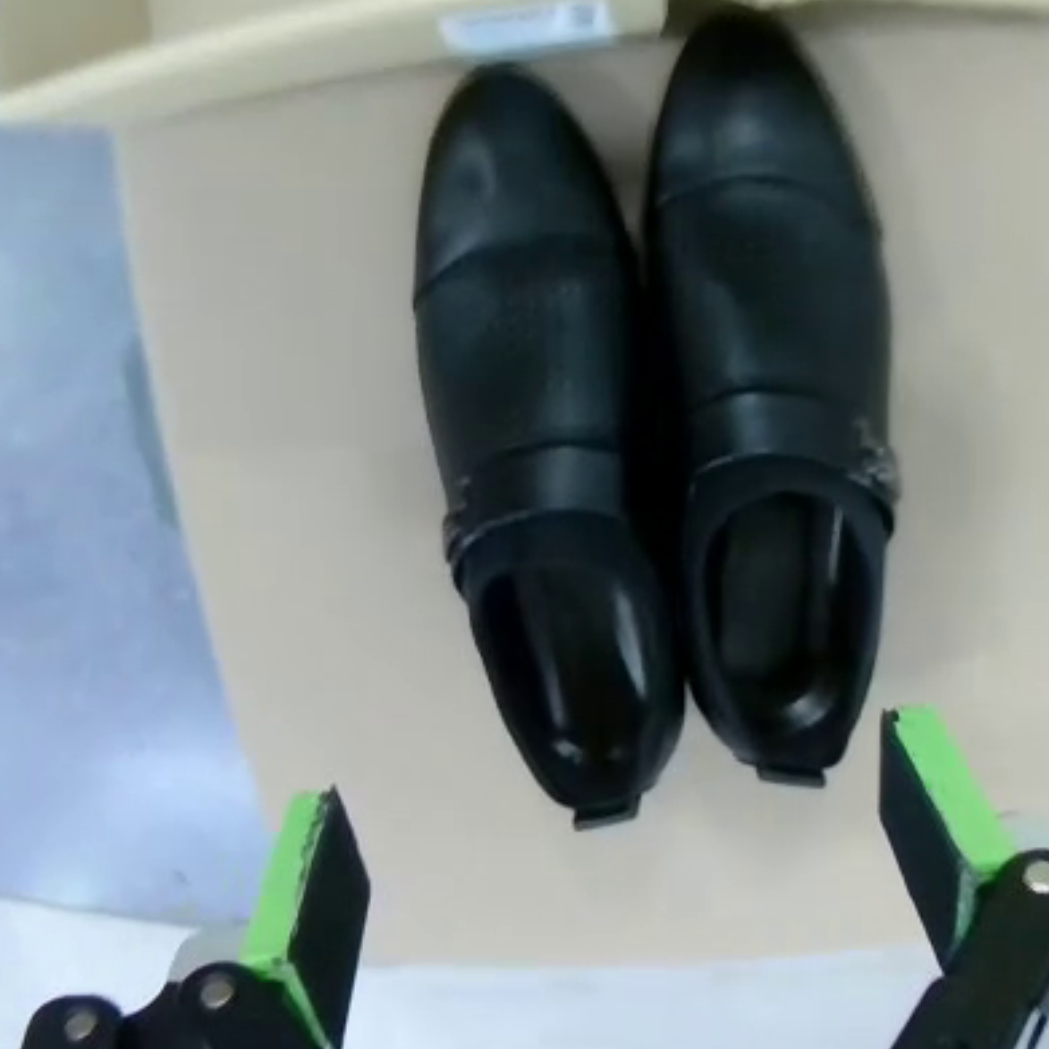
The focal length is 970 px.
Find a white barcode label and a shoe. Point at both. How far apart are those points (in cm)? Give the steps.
White barcode label: at (567, 22), depth ~ 28.0 cm
Shoe: at (524, 258), depth ~ 32.7 cm
Offset in the image plane ~ 6.8 cm
Depth offset = 32.7 - 28.0 = 4.7 cm
Straight-line distance = sqrt(offset in the image plane**2 + depth offset**2) = sqrt(6.8**2 + 4.7**2) = 8.3 cm
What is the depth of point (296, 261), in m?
0.376
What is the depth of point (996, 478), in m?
0.378
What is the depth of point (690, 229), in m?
0.323
